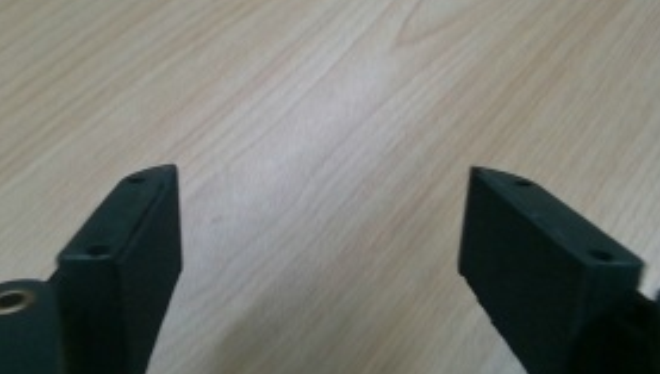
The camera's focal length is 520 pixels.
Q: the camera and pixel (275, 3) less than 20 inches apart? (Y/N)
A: Y
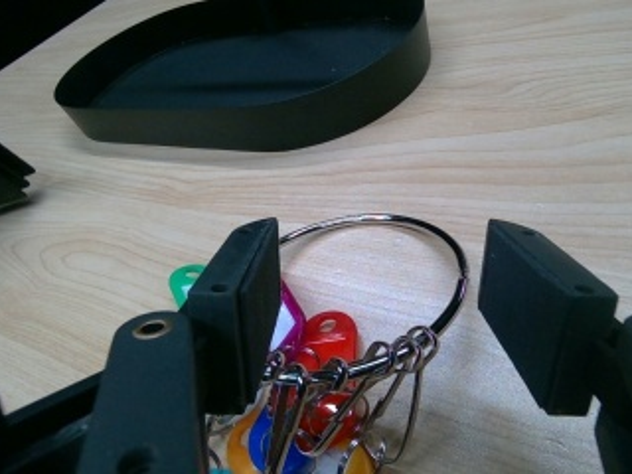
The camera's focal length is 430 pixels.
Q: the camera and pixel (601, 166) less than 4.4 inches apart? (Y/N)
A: N
